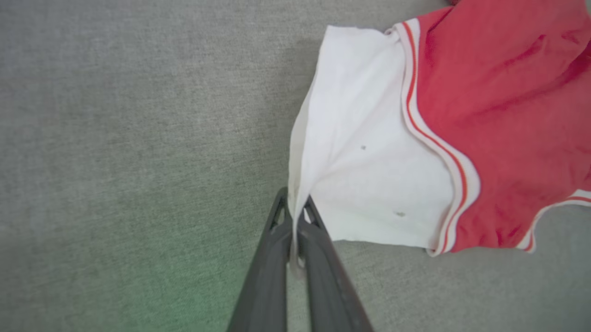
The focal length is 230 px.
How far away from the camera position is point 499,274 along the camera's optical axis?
16.5 cm

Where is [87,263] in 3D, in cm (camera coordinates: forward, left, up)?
(10.2, 9.7, -4.9)

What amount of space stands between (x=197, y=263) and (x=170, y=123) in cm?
7.6

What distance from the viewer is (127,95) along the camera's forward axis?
0.124 m

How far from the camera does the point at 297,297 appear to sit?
122mm

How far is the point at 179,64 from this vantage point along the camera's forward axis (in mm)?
135

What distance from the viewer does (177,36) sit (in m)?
0.139

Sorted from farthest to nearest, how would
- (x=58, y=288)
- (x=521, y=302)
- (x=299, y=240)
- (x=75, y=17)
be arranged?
(x=521, y=302)
(x=75, y=17)
(x=58, y=288)
(x=299, y=240)

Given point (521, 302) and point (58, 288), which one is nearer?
point (58, 288)

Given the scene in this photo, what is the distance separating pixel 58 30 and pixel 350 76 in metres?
0.173

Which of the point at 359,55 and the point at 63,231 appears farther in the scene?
the point at 359,55

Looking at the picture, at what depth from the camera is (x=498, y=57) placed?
16.3 cm

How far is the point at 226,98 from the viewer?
0.136 metres

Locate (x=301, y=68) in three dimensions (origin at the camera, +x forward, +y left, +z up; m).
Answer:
(0.154, -0.004, 0.062)

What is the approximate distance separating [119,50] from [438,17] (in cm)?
20.8

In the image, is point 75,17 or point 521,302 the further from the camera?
point 521,302

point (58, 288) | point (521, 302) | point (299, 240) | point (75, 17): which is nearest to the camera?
point (299, 240)

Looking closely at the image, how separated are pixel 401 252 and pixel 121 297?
0.504 feet

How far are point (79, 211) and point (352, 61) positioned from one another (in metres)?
0.165

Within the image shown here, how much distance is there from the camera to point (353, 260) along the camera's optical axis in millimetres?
133

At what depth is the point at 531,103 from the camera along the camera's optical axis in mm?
172

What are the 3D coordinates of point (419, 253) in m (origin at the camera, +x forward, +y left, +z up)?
(0.146, -0.081, -0.061)

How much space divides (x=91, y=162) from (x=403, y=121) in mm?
179
